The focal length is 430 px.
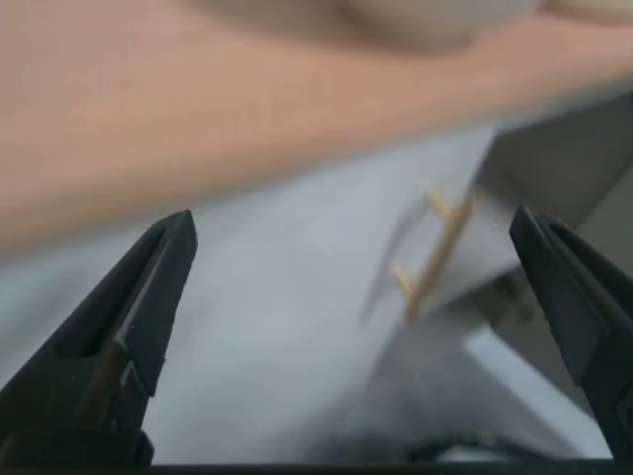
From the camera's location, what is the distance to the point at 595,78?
0.832ft

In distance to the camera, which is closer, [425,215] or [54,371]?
[54,371]

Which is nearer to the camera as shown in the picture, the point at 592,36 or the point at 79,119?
the point at 79,119

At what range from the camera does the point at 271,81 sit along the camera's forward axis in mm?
169

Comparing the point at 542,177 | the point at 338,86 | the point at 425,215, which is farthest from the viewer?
the point at 542,177

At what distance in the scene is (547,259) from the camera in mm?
109

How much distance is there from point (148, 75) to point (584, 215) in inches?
26.06

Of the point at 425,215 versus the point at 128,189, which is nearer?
the point at 128,189

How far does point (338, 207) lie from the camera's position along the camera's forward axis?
25.3 cm

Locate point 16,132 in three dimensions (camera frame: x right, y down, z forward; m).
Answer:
(-0.091, -0.032, 0.131)

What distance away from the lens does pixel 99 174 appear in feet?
0.449

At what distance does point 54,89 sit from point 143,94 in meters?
0.027

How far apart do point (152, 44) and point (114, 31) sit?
0.015 m

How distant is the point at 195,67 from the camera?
0.532 feet

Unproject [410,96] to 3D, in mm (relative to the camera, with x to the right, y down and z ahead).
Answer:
(42, -62, 190)

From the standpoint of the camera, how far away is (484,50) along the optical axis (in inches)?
8.59

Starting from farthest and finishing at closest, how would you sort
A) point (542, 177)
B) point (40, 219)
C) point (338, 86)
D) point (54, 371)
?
point (542, 177) → point (338, 86) → point (40, 219) → point (54, 371)

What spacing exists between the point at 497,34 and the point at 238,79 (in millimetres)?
154

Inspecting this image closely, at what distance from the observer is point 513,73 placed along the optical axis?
0.215 m

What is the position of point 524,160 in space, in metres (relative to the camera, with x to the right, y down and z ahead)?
(0.333, -0.123, 0.678)

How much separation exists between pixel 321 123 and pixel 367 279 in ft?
0.667

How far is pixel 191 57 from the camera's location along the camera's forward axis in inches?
6.50

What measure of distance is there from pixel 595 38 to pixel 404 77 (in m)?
0.158
